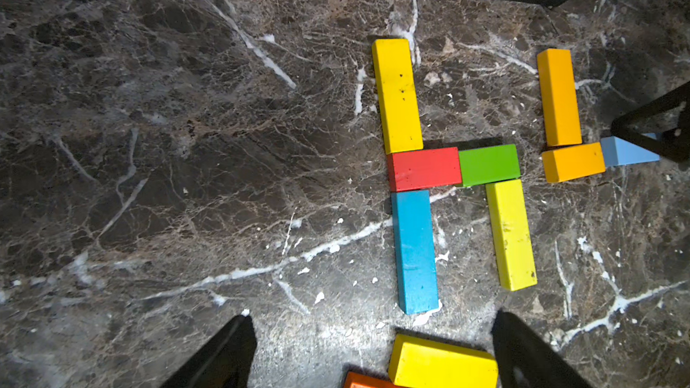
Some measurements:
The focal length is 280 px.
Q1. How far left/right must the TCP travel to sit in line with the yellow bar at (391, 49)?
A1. Just about 0.7 inches to the right.

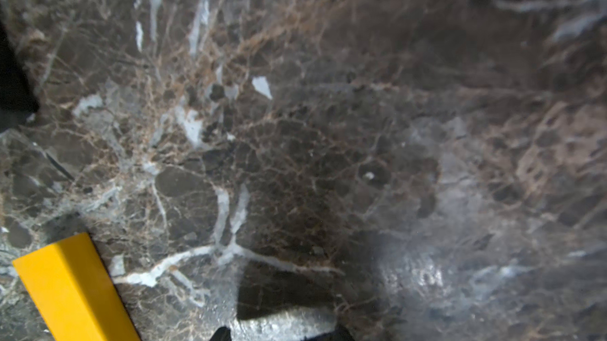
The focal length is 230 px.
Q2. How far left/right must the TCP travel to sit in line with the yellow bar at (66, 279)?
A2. Just about 3.5 inches to the left.

